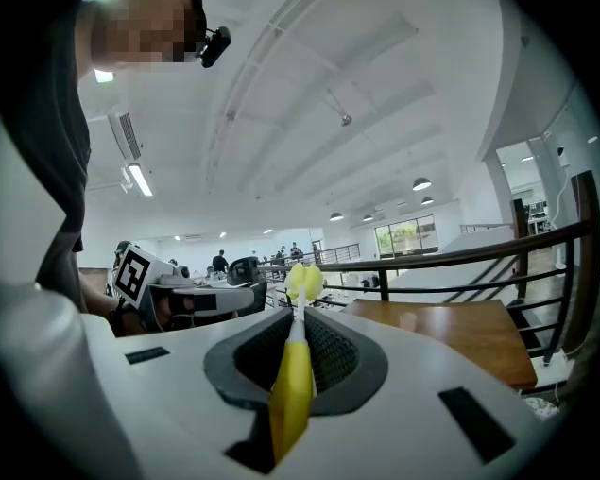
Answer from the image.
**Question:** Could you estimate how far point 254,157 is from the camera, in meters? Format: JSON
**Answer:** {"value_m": 3.261}

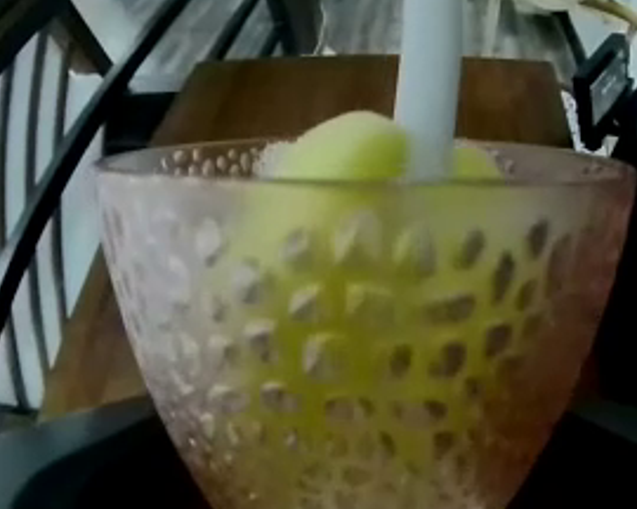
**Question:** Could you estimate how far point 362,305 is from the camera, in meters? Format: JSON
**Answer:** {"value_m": 0.046}

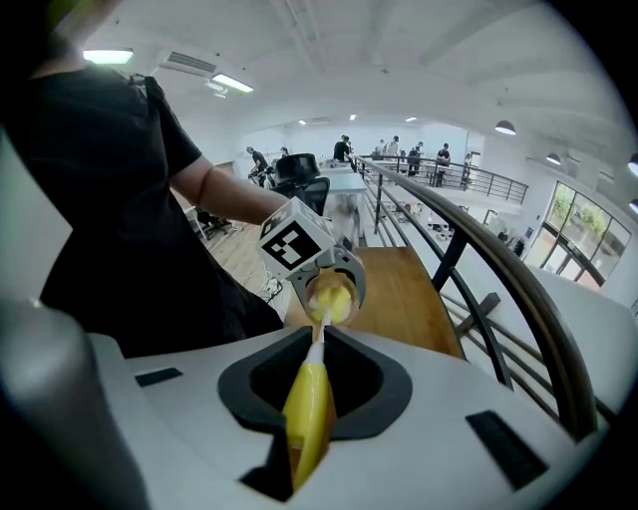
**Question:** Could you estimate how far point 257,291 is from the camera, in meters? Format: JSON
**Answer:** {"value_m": 1.737}

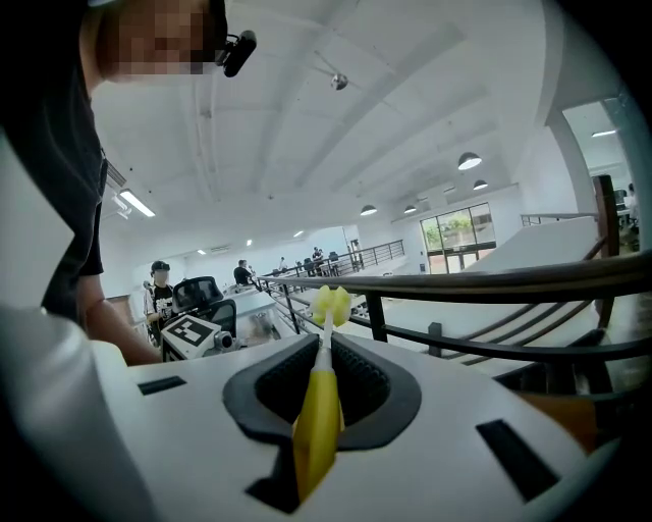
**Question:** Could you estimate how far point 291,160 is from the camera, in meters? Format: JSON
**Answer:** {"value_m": 3.472}

